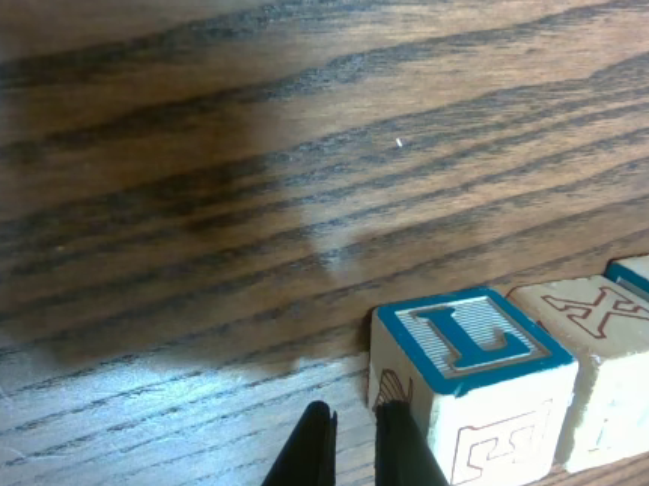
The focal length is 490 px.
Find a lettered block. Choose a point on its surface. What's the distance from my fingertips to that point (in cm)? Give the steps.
Where the fingertips would meet: at (344, 427), depth ~ 9.5 cm
Lettered block: at (637, 349), depth ~ 9.5 cm
Forward = object depth - fingertip depth = 9.5 - 9.5 = 0.0 cm
Right of the fingertips ~ 5.7 cm
Down from the fingertips ~ -1.5 cm
Total distance = sqrt(forward**2 + right**2 + down**2) = sqrt(0.0**2 + 5.7**2 + (-1.5)**2) = 5.9 cm
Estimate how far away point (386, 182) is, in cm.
9.4
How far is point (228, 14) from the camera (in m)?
0.07
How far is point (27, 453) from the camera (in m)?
0.09
